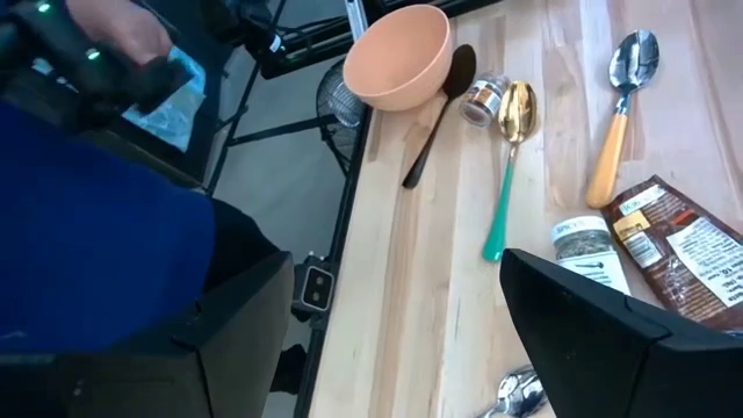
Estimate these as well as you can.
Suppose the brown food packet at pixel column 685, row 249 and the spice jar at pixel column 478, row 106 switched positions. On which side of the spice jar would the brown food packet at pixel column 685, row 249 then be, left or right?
Left
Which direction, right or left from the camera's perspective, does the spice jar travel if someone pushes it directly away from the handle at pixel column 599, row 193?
Left
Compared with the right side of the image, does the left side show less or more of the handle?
Less
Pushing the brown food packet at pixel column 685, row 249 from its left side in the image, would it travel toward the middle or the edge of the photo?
The edge
